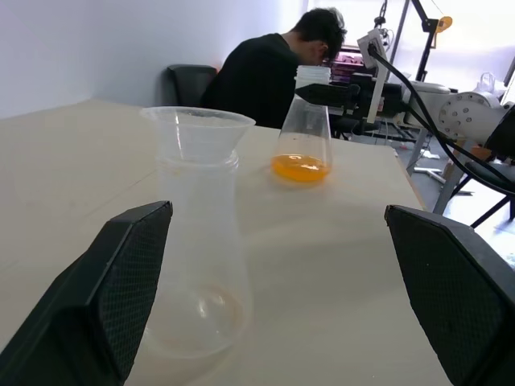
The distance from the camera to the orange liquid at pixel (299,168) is 43.1 cm.
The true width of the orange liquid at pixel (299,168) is 3.7 cm.
